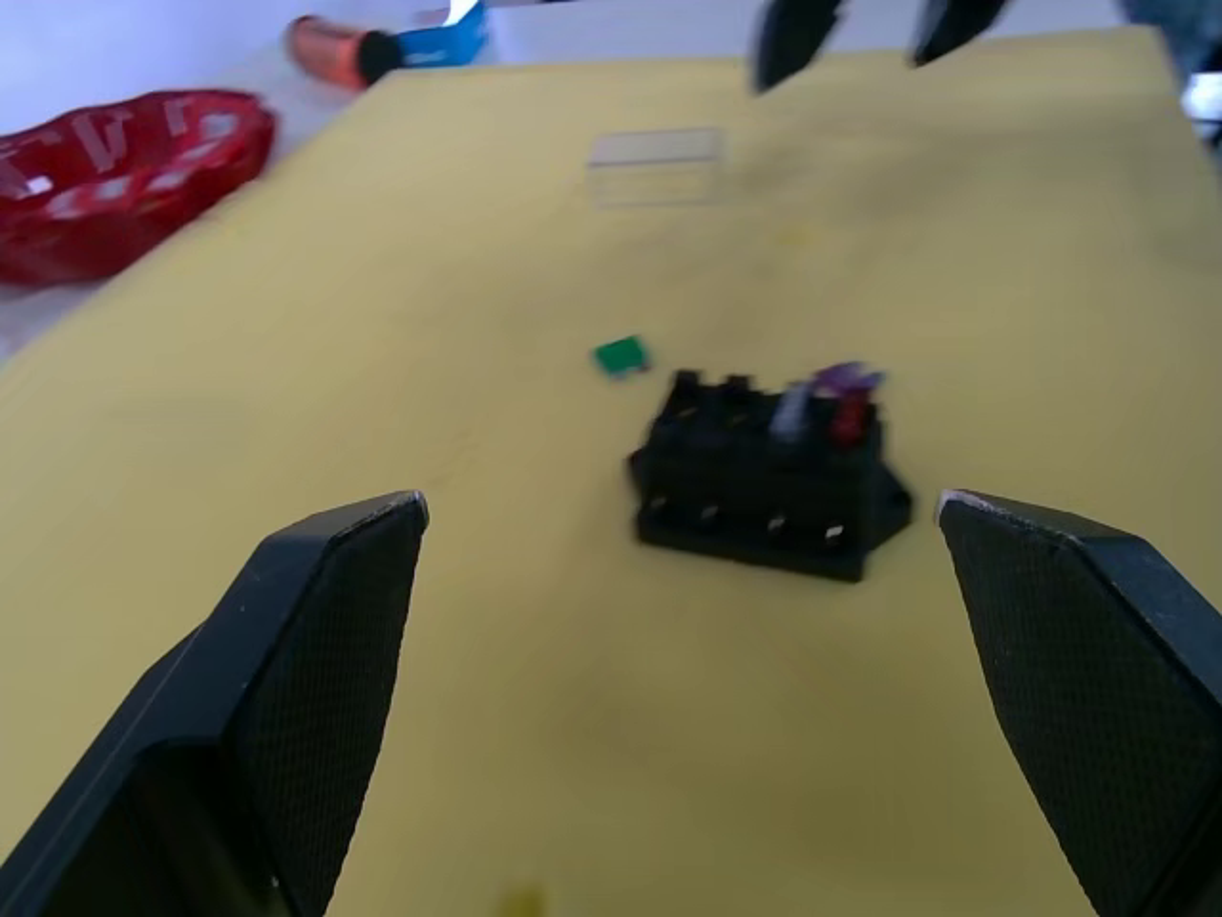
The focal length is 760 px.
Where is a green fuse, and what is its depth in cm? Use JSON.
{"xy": [621, 358], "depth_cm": 27.6}
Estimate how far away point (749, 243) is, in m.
0.328
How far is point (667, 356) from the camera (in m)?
0.278
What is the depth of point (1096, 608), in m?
0.069
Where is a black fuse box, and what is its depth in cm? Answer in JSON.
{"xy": [804, 501], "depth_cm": 19.2}
